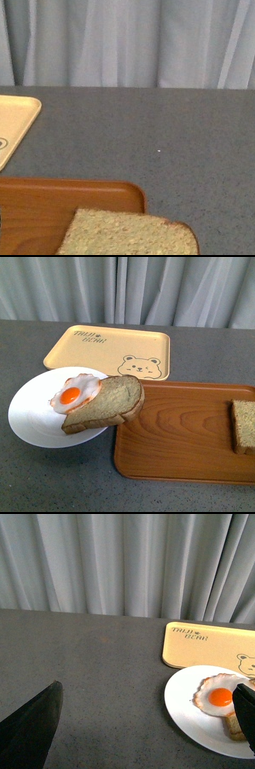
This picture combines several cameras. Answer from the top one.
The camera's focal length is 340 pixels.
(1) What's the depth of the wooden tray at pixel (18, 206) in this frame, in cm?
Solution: 41.4 centimeters from the camera.
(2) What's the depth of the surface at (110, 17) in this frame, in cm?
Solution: 61.5 centimeters from the camera.
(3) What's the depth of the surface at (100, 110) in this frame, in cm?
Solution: 62.5 centimeters from the camera.
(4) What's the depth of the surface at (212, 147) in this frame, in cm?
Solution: 53.3 centimeters from the camera.
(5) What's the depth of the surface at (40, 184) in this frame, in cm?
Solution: 44.3 centimeters from the camera.
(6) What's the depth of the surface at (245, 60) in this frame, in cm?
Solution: 65.5 centimeters from the camera.
